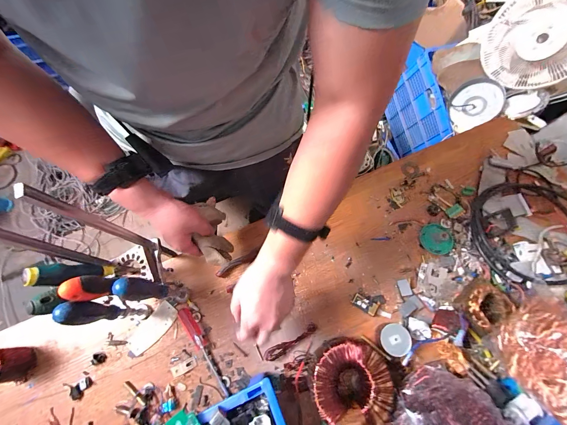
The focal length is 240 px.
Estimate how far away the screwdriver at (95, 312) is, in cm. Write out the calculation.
Opposite edges: (51, 314), (151, 310)
Actual size parallel to the image plane ≈ 16.1 cm
Apparent size = sqrt((151 - 51)^2 + (314 - 310)^2) = 100 px
Depth = focal length * actual size / apparent size = 240 * 16.1 / 100 = 38.6 cm
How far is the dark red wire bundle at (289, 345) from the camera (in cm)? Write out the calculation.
Opposite edges: (264, 359), (317, 326)
Actual size parallel to the image plane ≈ 11.6 cm
Apparent size = sqrt((317 - 264)^2 + (359 - 326)^2) = 62 px
Depth = focal length * actual size / apparent size = 240 * 11.6 / 62 = 44.9 cm
